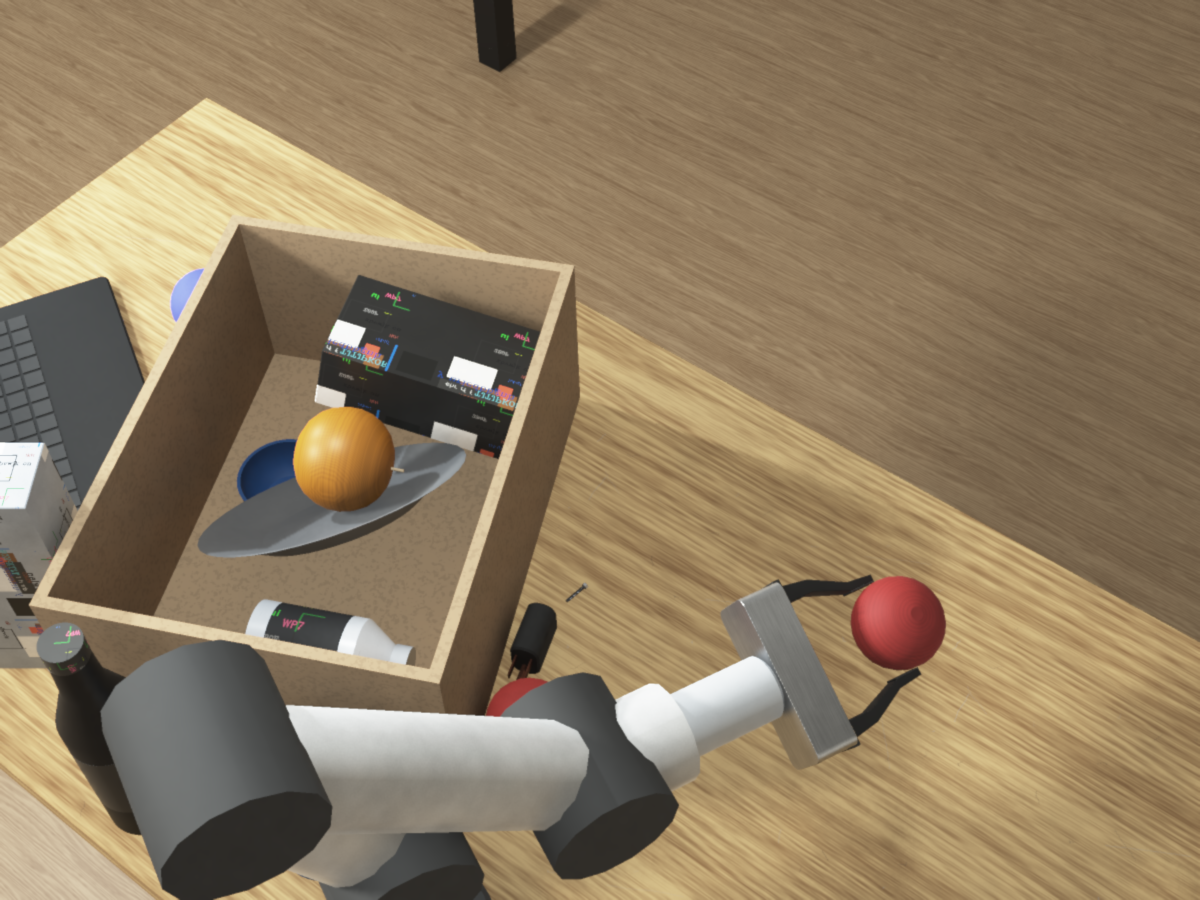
### What's the distance to the plate located at x=309, y=521 from the camera position?
1.25 m

### What's the distance to the box located at x=426, y=365 from the camera position?
1.26 m

### Can you tell how far the plug located at x=533, y=640 is from the camera?
1.23 m

### If I'm looking through this camera, how far away is the spot at x=1026, y=202?
2.88 m

### which is nearer, the spot at x=602, y=18 or the spot at x=74, y=572
the spot at x=74, y=572

